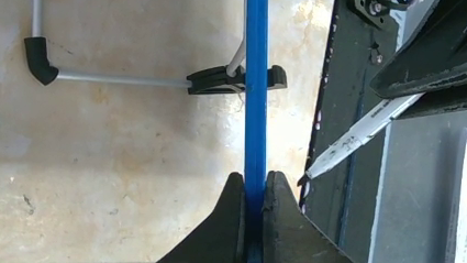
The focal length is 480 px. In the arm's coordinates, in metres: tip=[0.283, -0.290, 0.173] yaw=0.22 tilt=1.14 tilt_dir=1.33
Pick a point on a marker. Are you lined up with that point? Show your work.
Marker: pixel (385, 113)
Going straight down, the gripper lands at: (59, 173)
Gap right in the picture ≈ 0.088 m
Gap up in the picture ≈ 0.028 m
Picture right, in the arm's axes = (cos(yaw), sin(yaw)) = (cos(0.22), sin(0.22)) = (0.976, 0.218)
Picture up, in the arm's axes = (-sin(yaw), cos(yaw)) = (-0.218, 0.976)
Move = gap right × picture right + gap up × picture up = 0.088 × (0.976, 0.218) + 0.028 × (-0.218, 0.976) = (0.080, 0.047) m
Target = tip + move = (0.283, -0.290) + (0.080, 0.047) = (0.363, -0.243) m
Distance to move = √(0.080² + 0.047²) = 0.093 m
Lined up (within 0.02 m)? 0.093 ≥ 0.02, so no
